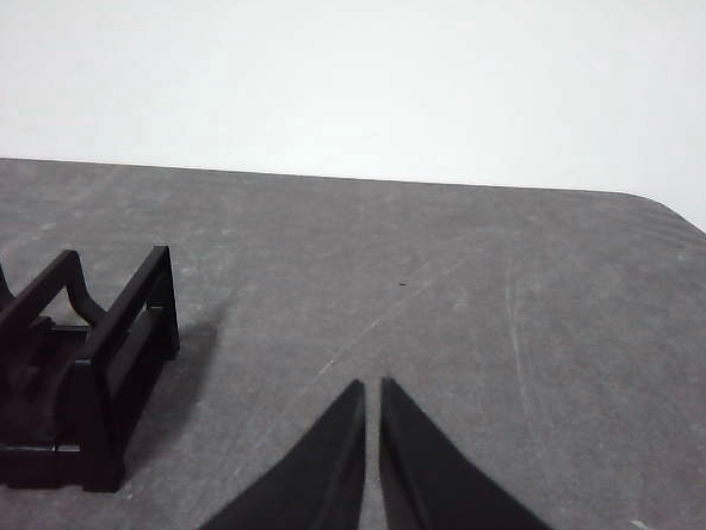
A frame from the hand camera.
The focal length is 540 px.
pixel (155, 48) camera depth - 672 mm.
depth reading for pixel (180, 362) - 363 mm.
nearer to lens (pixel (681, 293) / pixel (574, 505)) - Pixel (574, 505).
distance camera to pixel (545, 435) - 319 mm.
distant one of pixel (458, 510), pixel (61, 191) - Pixel (61, 191).
